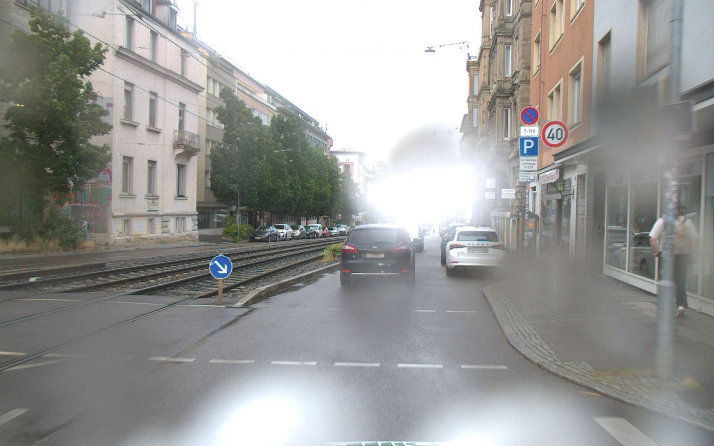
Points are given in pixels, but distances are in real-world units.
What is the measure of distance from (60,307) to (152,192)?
3094 cm

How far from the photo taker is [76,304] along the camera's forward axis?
36.2 feet

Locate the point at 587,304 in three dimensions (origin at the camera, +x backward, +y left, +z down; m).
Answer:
(-10.09, -3.78, 1.36)

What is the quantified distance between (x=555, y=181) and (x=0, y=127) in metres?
26.8

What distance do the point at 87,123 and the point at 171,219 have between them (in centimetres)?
1312

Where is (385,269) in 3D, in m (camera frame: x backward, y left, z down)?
(-13.40, -0.51, 1.07)

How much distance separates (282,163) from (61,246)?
34.0 metres

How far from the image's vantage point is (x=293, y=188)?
227 ft

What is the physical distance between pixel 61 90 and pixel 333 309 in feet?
69.4

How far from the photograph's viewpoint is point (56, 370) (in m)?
6.46

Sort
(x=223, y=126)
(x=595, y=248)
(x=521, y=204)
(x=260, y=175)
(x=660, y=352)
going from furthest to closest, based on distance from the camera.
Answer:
(x=223, y=126), (x=260, y=175), (x=521, y=204), (x=595, y=248), (x=660, y=352)

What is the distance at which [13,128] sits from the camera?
1103 inches

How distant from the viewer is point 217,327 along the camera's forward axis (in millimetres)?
8983

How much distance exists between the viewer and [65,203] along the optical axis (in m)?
35.3

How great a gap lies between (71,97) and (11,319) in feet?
64.3

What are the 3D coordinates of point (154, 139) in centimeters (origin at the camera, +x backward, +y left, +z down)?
(-3972, 1377, -507)

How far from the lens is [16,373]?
6310 mm

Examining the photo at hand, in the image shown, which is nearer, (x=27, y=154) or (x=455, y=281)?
(x=455, y=281)

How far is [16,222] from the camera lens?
26809 millimetres

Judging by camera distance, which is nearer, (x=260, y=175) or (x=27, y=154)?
(x=27, y=154)

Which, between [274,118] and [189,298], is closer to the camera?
[189,298]

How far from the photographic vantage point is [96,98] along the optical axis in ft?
98.8

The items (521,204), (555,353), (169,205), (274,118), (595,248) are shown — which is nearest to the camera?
(555,353)
